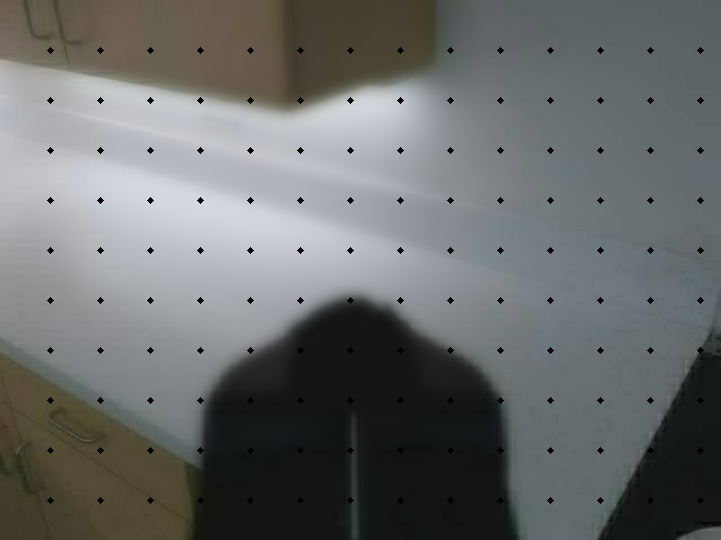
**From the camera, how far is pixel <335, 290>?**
About 113.2 cm.

